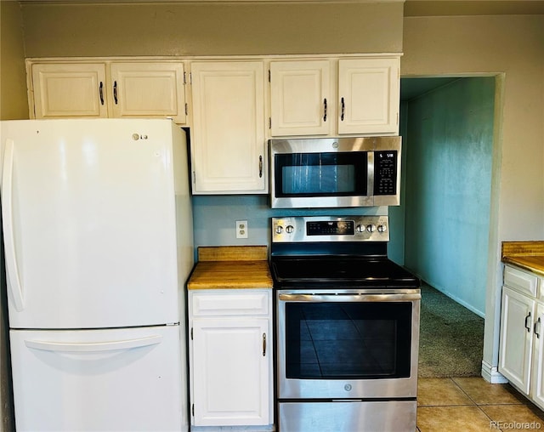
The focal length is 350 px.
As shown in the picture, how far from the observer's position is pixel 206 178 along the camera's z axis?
2164 mm

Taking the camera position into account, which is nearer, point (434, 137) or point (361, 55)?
point (361, 55)

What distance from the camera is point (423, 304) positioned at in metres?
4.03

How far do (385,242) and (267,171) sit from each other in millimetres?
939

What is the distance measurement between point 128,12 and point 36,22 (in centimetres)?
53

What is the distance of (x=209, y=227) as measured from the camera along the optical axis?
243 cm

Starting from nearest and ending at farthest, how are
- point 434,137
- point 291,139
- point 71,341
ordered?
1. point 71,341
2. point 291,139
3. point 434,137

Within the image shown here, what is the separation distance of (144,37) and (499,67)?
227cm

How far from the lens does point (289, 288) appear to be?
1872 millimetres

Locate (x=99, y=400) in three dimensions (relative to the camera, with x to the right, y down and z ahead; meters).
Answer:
(-0.86, 0.92, 1.77)

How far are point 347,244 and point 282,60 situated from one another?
4.06 feet

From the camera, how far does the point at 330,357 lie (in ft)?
6.29

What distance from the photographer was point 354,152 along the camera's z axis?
2.06m

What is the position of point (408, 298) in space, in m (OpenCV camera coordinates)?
(0.72, 0.43, 1.87)

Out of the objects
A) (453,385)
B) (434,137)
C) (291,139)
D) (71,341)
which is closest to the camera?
(71,341)

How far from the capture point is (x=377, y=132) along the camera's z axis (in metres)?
2.12

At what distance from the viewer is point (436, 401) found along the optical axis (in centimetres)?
228

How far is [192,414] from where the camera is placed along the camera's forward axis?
1968 millimetres

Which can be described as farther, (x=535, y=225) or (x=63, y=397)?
(x=535, y=225)

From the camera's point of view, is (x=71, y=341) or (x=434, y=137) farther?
(x=434, y=137)

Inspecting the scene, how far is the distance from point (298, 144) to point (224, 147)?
451 millimetres

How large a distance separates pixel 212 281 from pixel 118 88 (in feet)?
4.15

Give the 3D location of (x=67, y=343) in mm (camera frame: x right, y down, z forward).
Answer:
(-989, 619, 1716)
